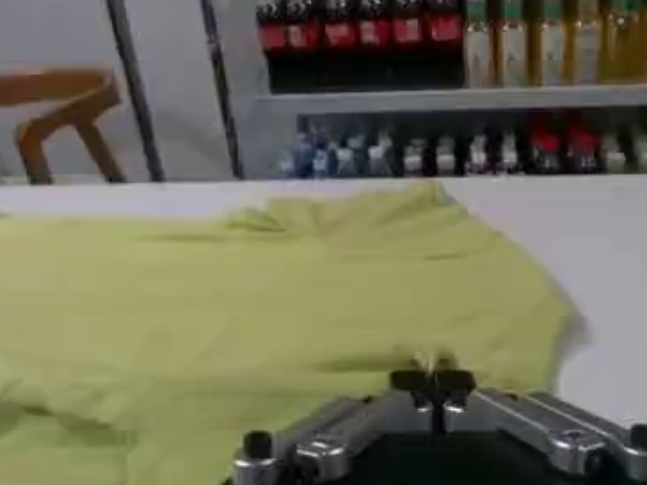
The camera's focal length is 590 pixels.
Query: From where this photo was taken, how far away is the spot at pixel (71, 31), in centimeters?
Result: Approximately 206.0 centimeters.
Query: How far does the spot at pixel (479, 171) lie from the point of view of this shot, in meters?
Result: Approximately 1.249 meters.
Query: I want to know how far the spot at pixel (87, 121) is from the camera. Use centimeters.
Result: Approximately 155.6 centimeters.
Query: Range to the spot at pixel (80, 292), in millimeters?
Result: Approximately 428 millimeters.
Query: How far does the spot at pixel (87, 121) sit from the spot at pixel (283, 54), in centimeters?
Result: Approximately 56.2 centimeters.
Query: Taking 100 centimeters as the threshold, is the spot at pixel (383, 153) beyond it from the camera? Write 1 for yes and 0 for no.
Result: 1
